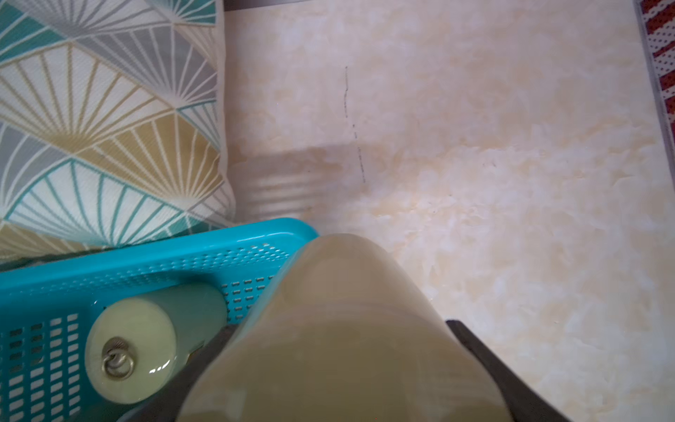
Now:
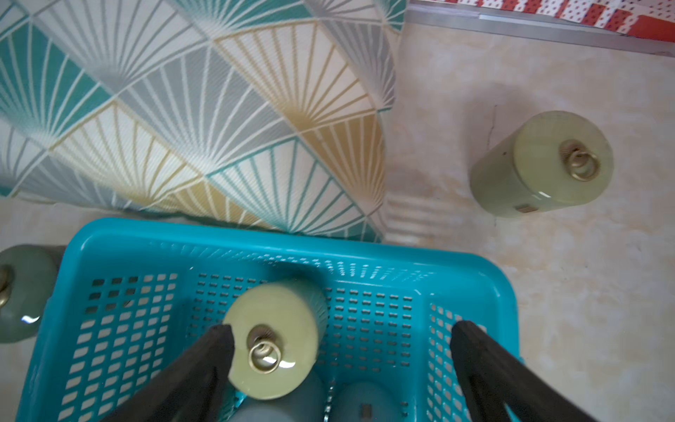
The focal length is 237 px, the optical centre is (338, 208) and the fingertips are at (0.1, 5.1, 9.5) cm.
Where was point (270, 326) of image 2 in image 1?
[122, 337]
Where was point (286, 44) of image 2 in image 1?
[37, 74]
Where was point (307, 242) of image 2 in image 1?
[133, 251]
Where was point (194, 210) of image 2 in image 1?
[28, 252]
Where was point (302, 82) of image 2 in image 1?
[65, 105]
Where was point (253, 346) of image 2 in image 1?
[104, 359]
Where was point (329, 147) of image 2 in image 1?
[115, 159]
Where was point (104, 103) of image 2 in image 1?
out of view
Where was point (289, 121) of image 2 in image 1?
[57, 146]
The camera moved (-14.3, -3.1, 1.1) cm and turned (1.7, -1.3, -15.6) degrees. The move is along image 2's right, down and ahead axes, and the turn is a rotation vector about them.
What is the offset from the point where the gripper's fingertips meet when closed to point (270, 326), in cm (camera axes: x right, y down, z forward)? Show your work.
Match in image 1: (122, 337)
Lens distortion: small
With the camera's turn undone = (122, 337) rotated by (-1.7, 1.3, 15.6) degrees = (102, 281)
Disparity in x = 102 - 270 = -168 px
Pixels from centre = 102 - 338 = -236 px
Depth = (focal length * move right - pixels from centre * move ahead) / disparity = (237 * (-14.3) - (-236) * 1.1) / (-168) = (-3389.1 - (-259.6)) / (-168) = -3129.5 / (-168) = 18.6 cm
Right of the camera ~ -5.3 cm
Down from the camera ~ 8.7 cm
From the fingertips = (right, down, depth) - fingertips = (-5.3, 8.7, 18.6) - (0.1, 5.1, 9.5) = (-5.4, 3.6, 9.1) cm
Between the fingers? no
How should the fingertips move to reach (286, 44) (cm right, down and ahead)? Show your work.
Match in image 1: (37, 74)
Lens distortion: small
With the camera's turn undone = (37, 74) rotated by (-1.7, 1.3, 15.6) degrees = (100, 15)
Disparity in x = 100 - 286 = -186 px
Pixels from centre = 100 - 338 = -238 px
Depth = (focal length * move right - pixels from centre * move ahead) / disparity = (237 * (-14.3) - (-238) * 1.1) / (-186) = (-3389.1 - (-261.8)) / (-186) = -3127.3 / (-186) = 16.8 cm
Right of the camera ~ -3.7 cm
Down from the camera ~ -10.9 cm
From the fingertips = (right, down, depth) - fingertips = (-3.7, -10.9, 16.8) - (0.1, 5.1, 9.5) = (-3.8, -16.0, 7.3) cm
Between the fingers? no
